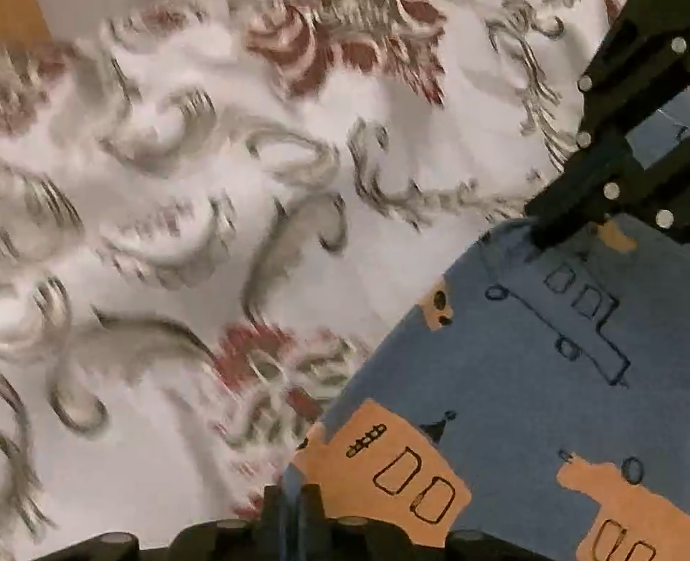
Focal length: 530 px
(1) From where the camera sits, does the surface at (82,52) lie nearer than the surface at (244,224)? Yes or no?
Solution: No.
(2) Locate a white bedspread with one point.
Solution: (67,231)
